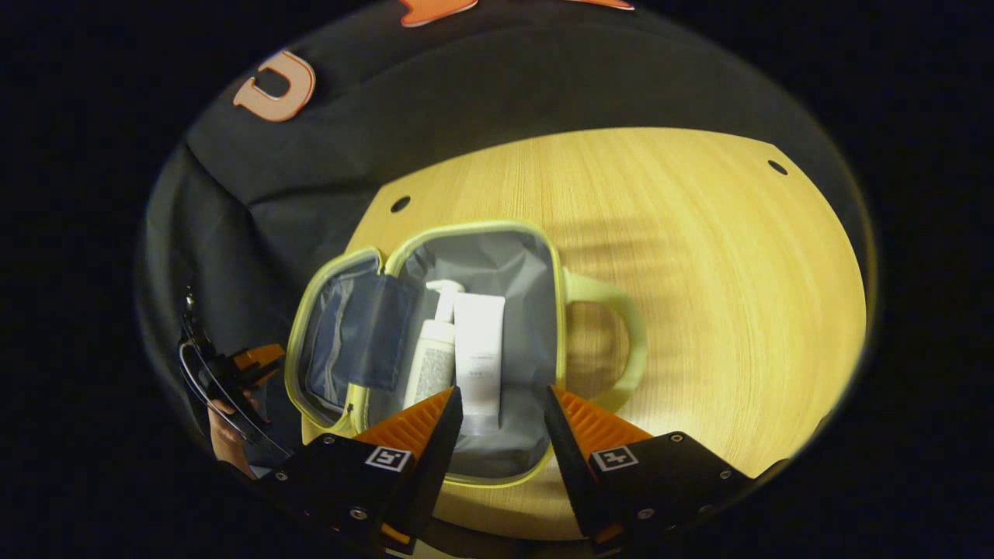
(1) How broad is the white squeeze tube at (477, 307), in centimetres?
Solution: 4.4
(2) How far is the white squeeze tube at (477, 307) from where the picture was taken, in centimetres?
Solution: 26.7
